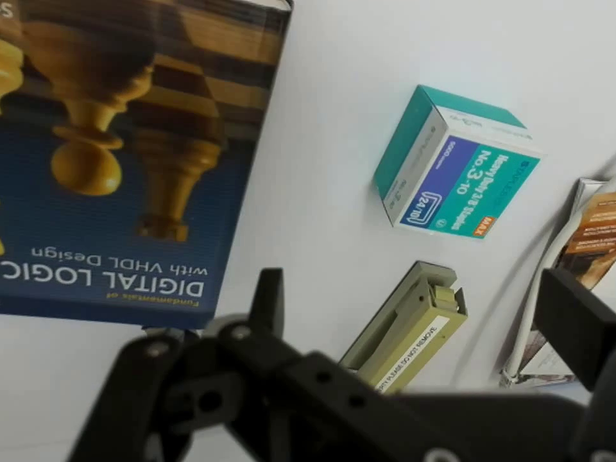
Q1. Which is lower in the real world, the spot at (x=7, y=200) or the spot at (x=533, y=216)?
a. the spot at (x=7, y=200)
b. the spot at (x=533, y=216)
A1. b

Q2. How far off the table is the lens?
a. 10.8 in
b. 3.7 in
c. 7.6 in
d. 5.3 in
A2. a

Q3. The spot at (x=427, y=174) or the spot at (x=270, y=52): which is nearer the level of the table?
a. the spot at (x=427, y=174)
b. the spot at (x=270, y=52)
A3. b

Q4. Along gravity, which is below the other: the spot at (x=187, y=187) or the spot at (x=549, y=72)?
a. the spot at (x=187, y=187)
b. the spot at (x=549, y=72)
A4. b

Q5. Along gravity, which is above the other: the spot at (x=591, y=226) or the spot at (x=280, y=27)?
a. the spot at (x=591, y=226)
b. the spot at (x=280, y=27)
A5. b

